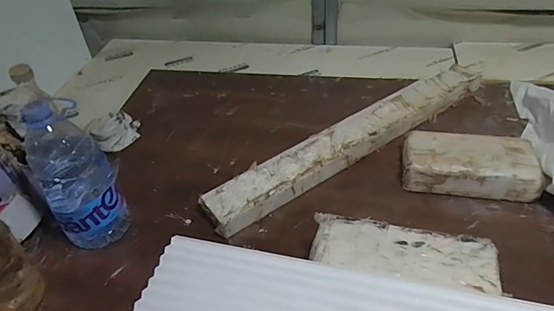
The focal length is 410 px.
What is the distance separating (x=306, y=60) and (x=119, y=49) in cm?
69.2

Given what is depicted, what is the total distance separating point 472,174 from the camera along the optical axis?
2.173ft

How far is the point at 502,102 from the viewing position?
90.0 centimetres

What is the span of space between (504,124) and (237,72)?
0.671 meters

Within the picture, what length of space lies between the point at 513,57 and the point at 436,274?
33.83 inches

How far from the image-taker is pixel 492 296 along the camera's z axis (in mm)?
447

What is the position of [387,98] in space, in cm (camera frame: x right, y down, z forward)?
(23.9, -12.4, 88.5)

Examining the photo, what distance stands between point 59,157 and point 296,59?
70.5 cm

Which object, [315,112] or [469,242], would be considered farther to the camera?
[315,112]

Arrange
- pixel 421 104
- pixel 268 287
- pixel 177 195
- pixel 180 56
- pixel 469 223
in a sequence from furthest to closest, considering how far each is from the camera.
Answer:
1. pixel 180 56
2. pixel 421 104
3. pixel 177 195
4. pixel 469 223
5. pixel 268 287

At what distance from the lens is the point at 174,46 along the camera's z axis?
1.248 m

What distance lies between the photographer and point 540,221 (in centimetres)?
65.3

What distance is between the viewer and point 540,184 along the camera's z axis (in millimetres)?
647

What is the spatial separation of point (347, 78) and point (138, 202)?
59.3 centimetres

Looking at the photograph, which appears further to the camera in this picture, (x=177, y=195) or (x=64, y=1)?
(x=64, y=1)

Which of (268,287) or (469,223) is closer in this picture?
(268,287)

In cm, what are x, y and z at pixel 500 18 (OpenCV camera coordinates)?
(62.2, -38.3, 113.5)

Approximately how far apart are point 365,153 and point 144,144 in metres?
0.469

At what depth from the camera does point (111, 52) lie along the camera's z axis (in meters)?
1.373

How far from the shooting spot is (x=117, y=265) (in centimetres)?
65.5

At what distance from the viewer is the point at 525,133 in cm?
81.9

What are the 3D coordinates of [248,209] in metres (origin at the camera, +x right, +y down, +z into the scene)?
(-0.047, 0.089, 0.667)

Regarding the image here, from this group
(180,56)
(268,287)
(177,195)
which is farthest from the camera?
(180,56)
